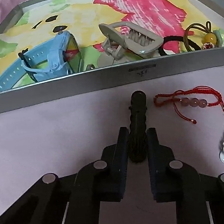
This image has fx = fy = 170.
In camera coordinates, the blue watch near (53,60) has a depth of 12.0 centimeters.
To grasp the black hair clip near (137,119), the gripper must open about 1.3 centimeters.
